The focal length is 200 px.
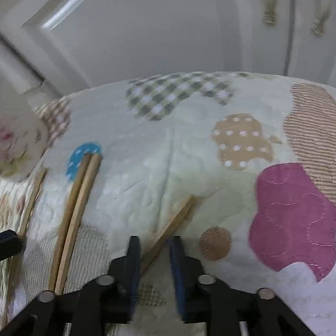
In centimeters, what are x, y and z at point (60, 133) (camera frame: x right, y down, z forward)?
(-12.3, -4.3, 19.9)

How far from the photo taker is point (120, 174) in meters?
0.154

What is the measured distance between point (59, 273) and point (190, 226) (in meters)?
0.114

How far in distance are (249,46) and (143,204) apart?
258 mm

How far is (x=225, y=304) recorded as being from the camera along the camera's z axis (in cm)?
5.8

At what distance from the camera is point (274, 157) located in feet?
0.425

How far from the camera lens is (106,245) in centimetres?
13.1

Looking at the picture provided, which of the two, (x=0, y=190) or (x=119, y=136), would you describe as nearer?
(x=119, y=136)

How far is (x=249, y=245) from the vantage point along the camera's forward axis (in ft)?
0.359

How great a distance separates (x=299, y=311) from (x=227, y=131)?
0.465ft

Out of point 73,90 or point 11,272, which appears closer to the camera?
point 11,272

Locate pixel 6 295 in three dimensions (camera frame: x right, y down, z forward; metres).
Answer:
(-0.181, 0.138, 0.127)

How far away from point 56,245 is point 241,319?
5.81 inches

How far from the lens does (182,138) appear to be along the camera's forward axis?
6.06 inches

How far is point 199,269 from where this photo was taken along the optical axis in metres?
0.084

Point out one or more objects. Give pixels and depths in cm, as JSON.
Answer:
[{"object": "lone chopstick", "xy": [175, 218], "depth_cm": 12.6}, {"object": "quilted patchwork cloth", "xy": [291, 190], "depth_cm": 11.7}]

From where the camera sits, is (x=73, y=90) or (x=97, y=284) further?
(x=73, y=90)

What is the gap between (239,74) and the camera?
6.64 inches
